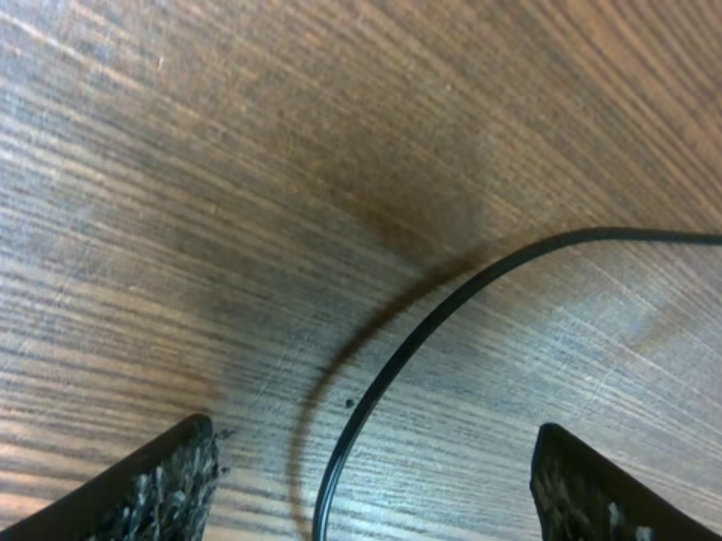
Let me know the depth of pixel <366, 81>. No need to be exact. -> approx. 9cm
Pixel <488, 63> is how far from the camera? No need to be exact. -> approx. 10cm
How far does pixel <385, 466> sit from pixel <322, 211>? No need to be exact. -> approx. 7cm
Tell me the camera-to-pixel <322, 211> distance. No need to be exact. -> approx. 10cm
